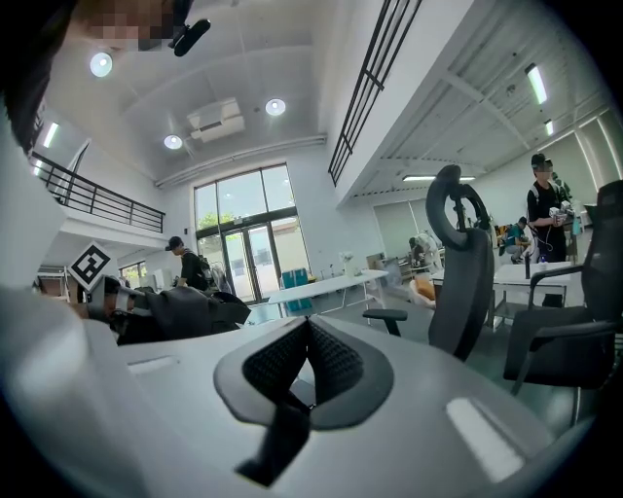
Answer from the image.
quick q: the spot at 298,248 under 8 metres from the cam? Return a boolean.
True
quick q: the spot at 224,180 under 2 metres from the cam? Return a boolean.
False
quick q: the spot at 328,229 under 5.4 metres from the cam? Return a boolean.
True
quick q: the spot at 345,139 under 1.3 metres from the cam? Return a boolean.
False
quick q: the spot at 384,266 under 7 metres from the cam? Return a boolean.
True
